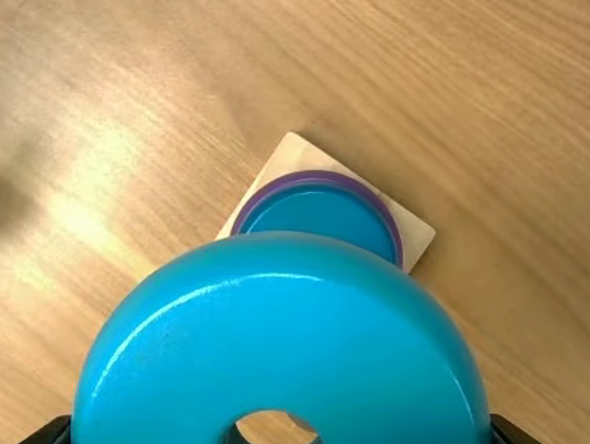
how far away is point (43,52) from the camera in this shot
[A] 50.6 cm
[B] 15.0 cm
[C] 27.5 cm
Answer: C
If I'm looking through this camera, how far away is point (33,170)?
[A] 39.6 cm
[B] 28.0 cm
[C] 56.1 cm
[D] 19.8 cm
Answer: B
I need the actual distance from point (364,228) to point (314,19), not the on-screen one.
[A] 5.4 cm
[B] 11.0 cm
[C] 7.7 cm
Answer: B
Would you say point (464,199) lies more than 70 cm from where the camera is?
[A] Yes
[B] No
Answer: B
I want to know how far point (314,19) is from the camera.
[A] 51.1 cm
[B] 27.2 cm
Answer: B
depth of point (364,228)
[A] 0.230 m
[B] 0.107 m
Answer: A
